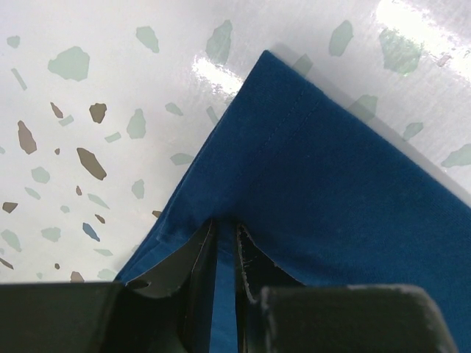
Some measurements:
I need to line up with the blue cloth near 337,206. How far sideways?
5.2 cm right.
